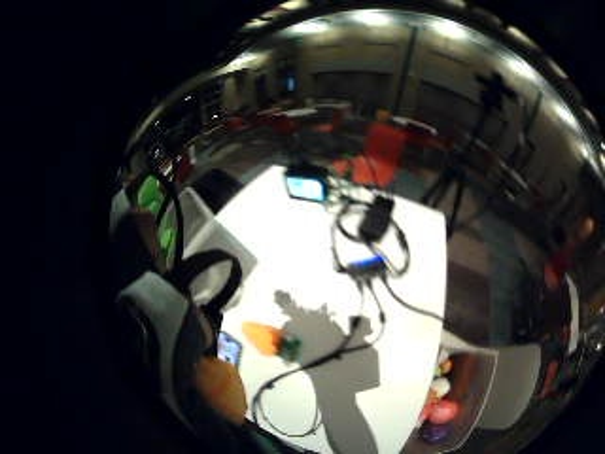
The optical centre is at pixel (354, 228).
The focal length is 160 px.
- Is the separation between the point at 380,210 and the camera under 1000 mm? Yes or no?
- Yes.
- Tell me the distance between the camera and the point at 377,224.
- About 439 mm.
- i need the depth for the point at 379,256
- About 395 mm.
- Between the point at 377,224 and the point at 380,210, what's the distance?
- About 55 mm.
